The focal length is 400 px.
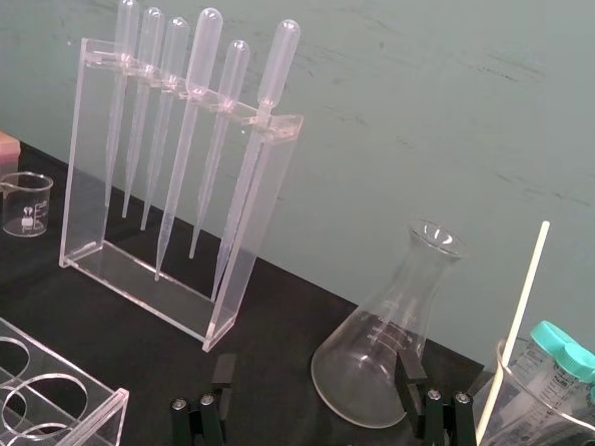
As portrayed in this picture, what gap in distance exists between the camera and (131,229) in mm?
432

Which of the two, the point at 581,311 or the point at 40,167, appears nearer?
the point at 40,167

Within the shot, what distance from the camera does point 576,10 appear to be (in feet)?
1.65

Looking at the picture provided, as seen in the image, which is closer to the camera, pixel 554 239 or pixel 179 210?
pixel 554 239

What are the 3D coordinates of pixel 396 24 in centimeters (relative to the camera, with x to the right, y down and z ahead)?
(14.3, -28.8, 57.4)

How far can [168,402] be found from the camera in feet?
0.86

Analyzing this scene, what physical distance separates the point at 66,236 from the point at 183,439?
0.846 feet

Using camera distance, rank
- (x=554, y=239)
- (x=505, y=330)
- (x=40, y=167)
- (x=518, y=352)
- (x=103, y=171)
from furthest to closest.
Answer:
(x=505, y=330)
(x=554, y=239)
(x=40, y=167)
(x=103, y=171)
(x=518, y=352)

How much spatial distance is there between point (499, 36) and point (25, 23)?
878mm

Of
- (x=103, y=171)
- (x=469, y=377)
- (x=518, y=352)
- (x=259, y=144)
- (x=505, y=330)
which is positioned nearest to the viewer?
(x=259, y=144)

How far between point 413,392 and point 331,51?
56.9cm

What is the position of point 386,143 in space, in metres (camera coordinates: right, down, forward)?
(0.140, -0.125, 0.626)

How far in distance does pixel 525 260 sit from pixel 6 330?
0.65 m

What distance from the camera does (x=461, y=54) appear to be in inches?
21.95

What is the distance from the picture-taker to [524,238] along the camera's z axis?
59.7 cm

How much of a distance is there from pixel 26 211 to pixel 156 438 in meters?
0.24

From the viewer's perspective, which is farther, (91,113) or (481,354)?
(481,354)

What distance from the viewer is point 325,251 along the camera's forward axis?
0.72 meters

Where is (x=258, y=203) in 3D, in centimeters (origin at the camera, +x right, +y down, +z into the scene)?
(-2.7, -1.3, 27.2)

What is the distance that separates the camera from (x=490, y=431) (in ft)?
0.90

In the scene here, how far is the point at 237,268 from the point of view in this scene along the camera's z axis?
11.31 inches

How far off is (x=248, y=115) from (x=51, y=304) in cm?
21.3

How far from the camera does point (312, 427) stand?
280 millimetres
